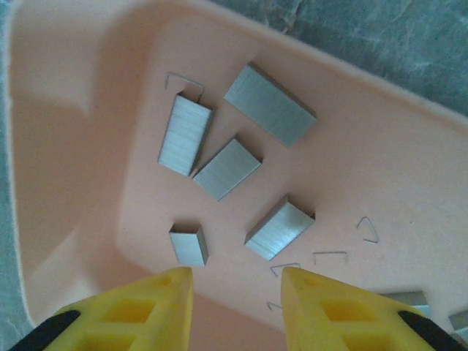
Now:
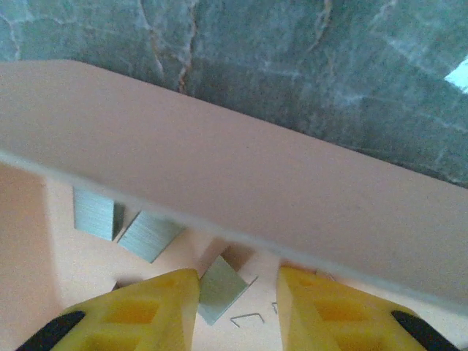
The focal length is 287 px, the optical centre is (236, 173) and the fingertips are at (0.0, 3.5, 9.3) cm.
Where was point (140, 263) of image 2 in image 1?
[206, 202]
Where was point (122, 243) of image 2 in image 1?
[197, 178]
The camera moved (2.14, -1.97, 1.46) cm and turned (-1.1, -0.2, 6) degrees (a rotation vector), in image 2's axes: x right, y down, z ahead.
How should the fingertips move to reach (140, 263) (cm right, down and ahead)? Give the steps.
Match in image 1: (206, 202)
Lens distortion: small
With the camera's turn undone = (206, 202) rotated by (1.1, 0.2, -6) degrees = (210, 199)
Disparity in x = 210 - 140 = 70 px
Pixels from centre = 210 - 236 = -26 px
Depth = (focal length * move right - pixels from centre * move ahead) / disparity = (287 * 2.14 - (-26) * 1.46) / 70 = (614.18 - (-37.96)) / 70 = 652.14 / 70 = 9.3 cm
Right of the camera = (x - centre x) * depth / focal length = (140 - 236) * 9.3 / 287 = -3.1 cm
Down from the camera = (y - centre y) * depth / focal length = (263 - 173) * 9.3 / 287 = 2.9 cm
Offset = (right, down, depth) - fingertips = (-3.1, 2.9, 9.3) - (0.0, 3.5, 9.3) = (-3.1, -0.6, 0.0) cm
Would closing now pinch that exact spot? maybe
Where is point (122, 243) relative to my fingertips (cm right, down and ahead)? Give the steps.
Match in image 1: (197, 178)
Lens distortion: small
With the camera's turn undone = (197, 178) rotated by (1.1, 0.2, -6) degrees = (198, 176)
Disparity in x = 198 - 122 = 76 px
Pixels from centre = 198 - 236 = -38 px
Depth = (focal length * move right - pixels from centre * move ahead) / disparity = (287 * 2.14 - (-38) * 1.46) / 76 = (614.18 - (-55.48)) / 76 = 669.66 / 76 = 8.8 cm
Right of the camera = (x - centre x) * depth / focal length = (122 - 236) * 8.8 / 287 = -3.5 cm
Down from the camera = (y - centre y) * depth / focal length = (243 - 173) * 8.8 / 287 = 2.1 cm
Offset = (right, down, depth) - fingertips = (-3.5, 2.1, 8.8) - (0.0, 3.5, 9.3) = (-3.5, -1.4, -0.5) cm
Would closing now pinch that exact spot? maybe
